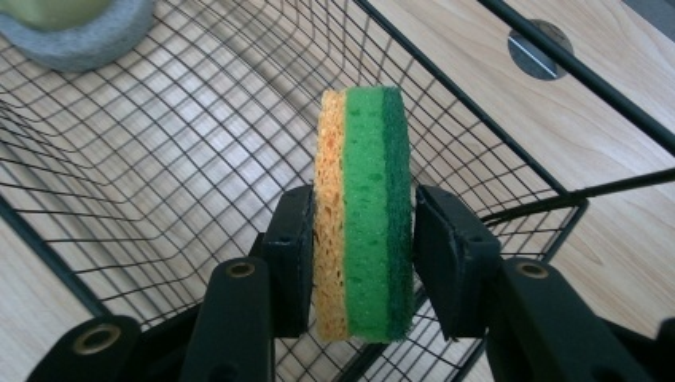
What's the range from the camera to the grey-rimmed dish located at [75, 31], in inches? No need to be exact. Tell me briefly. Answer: About 7 in.
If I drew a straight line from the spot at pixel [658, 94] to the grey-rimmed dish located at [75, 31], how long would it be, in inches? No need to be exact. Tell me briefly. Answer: The distance is about 15 in.
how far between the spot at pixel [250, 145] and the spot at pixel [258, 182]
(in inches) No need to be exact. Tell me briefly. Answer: 1 in or so.
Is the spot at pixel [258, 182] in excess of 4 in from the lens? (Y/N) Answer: Y
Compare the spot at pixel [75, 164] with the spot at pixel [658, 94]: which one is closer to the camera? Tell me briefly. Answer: It's the spot at pixel [75, 164].
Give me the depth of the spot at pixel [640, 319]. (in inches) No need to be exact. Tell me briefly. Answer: 8 in, roughly.
